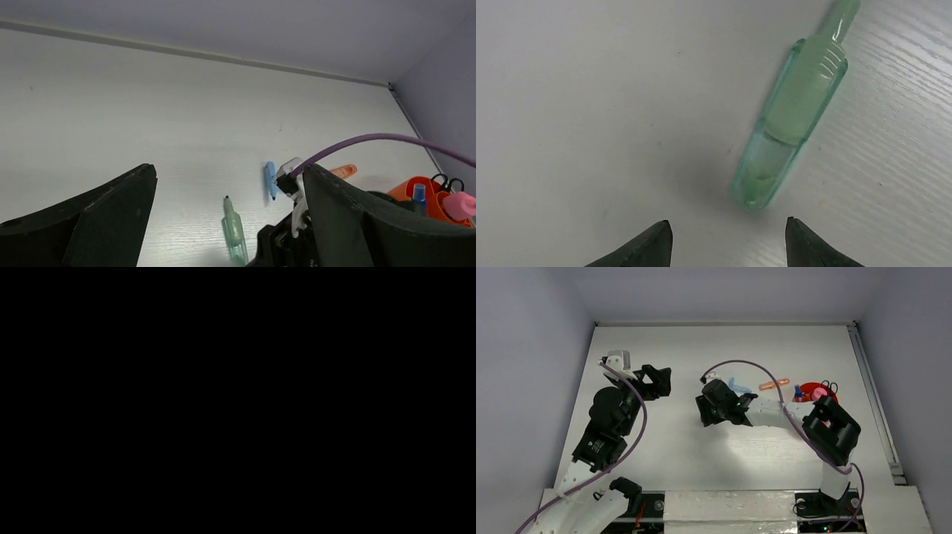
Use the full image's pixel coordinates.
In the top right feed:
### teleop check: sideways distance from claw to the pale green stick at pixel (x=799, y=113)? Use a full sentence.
With respect to the gripper tips, the lateral displacement of the pale green stick at pixel (x=799, y=113) is 3.1 centimetres to the right.

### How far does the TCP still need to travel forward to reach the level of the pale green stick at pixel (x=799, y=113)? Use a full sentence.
The axial distance from the jaws to the pale green stick at pixel (x=799, y=113) is 4.4 centimetres.

